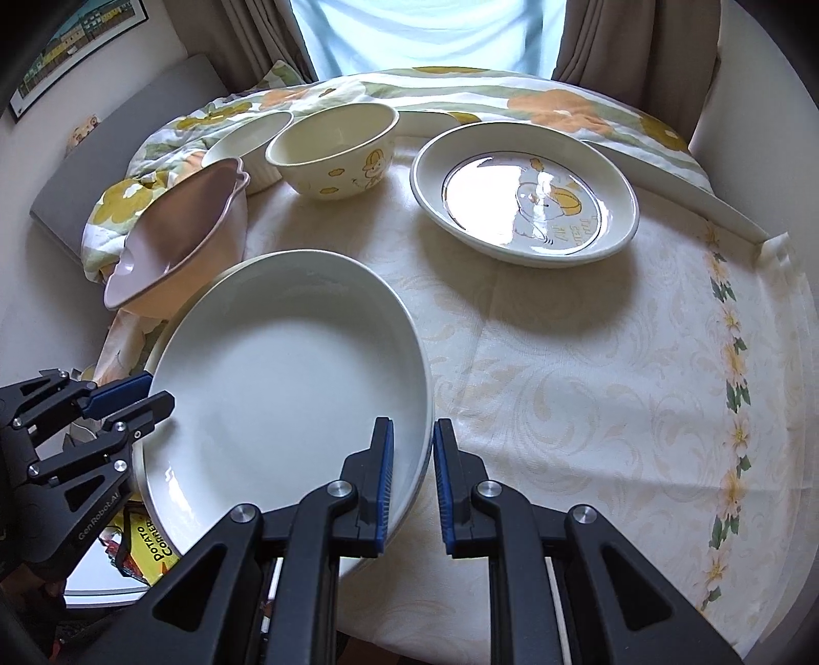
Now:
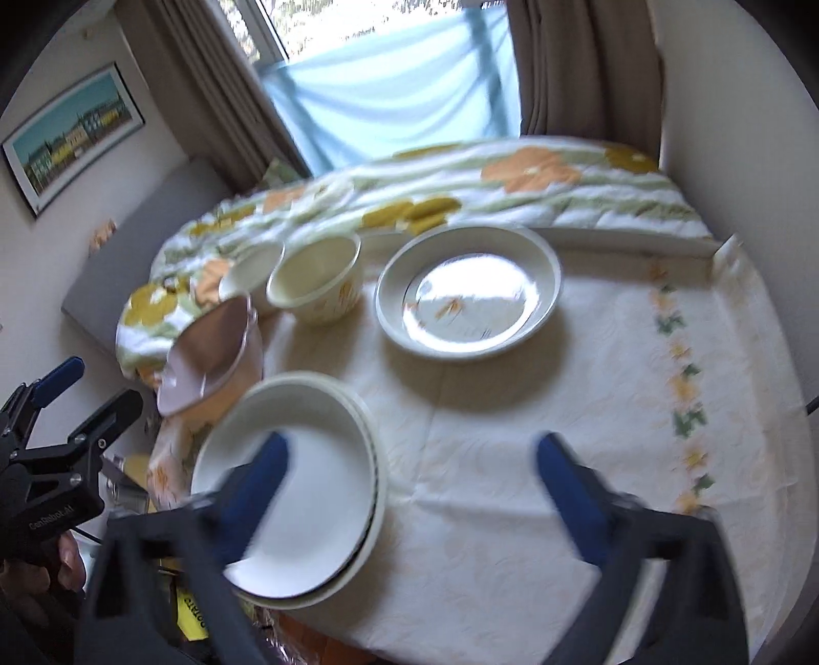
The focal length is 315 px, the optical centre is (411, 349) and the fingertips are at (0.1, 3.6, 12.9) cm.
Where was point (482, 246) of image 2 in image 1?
[541, 150]
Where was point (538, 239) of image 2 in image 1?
[608, 159]
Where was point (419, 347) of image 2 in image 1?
[468, 236]
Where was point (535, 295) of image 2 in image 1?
[604, 216]
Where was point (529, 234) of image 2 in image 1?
[598, 151]
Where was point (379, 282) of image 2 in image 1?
[414, 161]
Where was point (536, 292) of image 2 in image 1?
[605, 213]
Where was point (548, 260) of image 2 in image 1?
[624, 183]
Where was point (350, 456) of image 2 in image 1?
[372, 361]
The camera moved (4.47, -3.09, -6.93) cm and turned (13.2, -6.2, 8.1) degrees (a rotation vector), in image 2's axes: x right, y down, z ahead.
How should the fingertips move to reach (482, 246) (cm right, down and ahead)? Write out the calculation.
Same point in image 1: (541, 150)
Lens distortion: too large to triangulate
Depth by eye ≈ 32.8 cm
Right of the camera ≈ 7.9 cm
Down from the camera ≈ -11.4 cm
Offset = (right, down, depth) - fingertips = (7.9, -11.4, 32.8) - (0.1, 3.6, 12.9) = (7.8, -15.0, 19.9) cm
Would closing now pinch that exact spot? no
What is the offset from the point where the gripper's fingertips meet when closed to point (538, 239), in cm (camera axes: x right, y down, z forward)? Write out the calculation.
Same point in image 1: (608, 159)
Lens distortion: too large to triangulate
Depth by eye ≈ 28.1 cm
Right of the camera ≈ 12.7 cm
Down from the camera ≈ -11.0 cm
Offset = (right, down, depth) - fingertips = (12.7, -11.0, 28.1) - (0.1, 3.6, 12.9) = (12.6, -14.6, 15.2) cm
Would closing now pinch that exact spot? no
